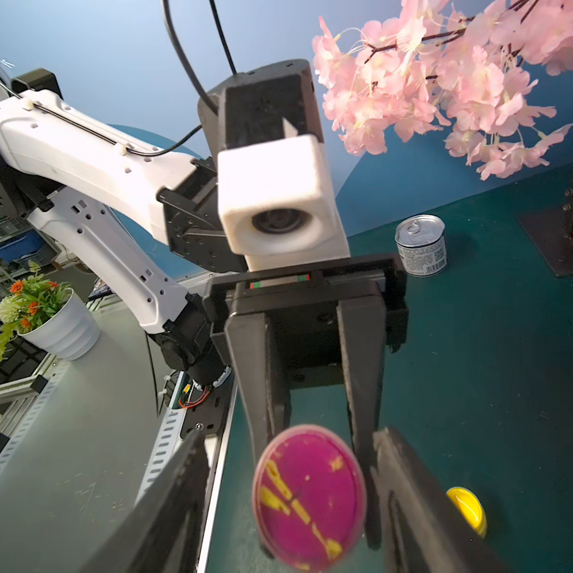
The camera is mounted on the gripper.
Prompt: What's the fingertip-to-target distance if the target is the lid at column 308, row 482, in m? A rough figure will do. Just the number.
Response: 0.01

